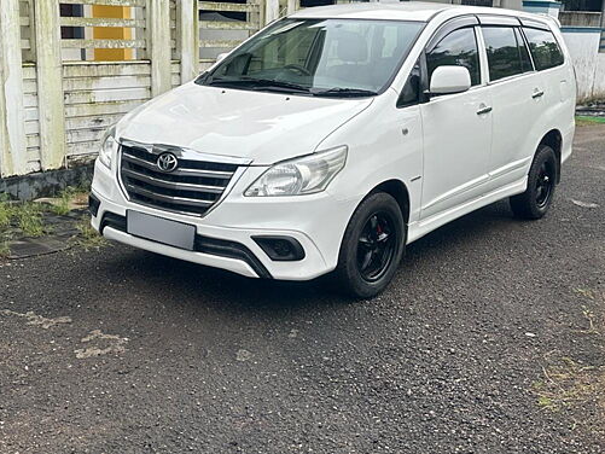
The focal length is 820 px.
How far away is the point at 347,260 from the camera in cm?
488

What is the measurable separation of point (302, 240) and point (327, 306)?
0.67 metres

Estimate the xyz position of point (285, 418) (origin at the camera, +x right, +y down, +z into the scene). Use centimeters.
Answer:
(-8, 89, 382)

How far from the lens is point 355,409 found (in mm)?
3923

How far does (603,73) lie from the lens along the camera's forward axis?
55.5ft

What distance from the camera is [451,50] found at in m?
5.84

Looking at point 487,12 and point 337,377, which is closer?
point 337,377

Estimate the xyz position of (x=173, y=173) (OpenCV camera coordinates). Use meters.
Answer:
(-0.74, -0.31, 4.71)

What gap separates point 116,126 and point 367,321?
2069 millimetres

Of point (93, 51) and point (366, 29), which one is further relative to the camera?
point (93, 51)

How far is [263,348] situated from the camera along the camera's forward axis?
4.51 m

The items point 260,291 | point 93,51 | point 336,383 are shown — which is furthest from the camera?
point 93,51

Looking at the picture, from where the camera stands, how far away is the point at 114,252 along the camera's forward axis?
594 centimetres

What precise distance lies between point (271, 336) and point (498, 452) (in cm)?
152

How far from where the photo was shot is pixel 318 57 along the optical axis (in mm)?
5731

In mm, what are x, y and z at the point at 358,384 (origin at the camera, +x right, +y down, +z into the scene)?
(281, 797, 4167)

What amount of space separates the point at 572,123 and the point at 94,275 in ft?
15.4

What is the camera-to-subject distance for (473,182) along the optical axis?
6131mm

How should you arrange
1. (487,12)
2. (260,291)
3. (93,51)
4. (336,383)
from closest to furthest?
(336,383) → (260,291) → (487,12) → (93,51)

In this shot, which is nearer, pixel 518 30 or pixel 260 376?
pixel 260 376

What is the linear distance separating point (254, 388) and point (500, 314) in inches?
72.4

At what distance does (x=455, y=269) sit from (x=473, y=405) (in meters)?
2.02

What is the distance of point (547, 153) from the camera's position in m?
7.21
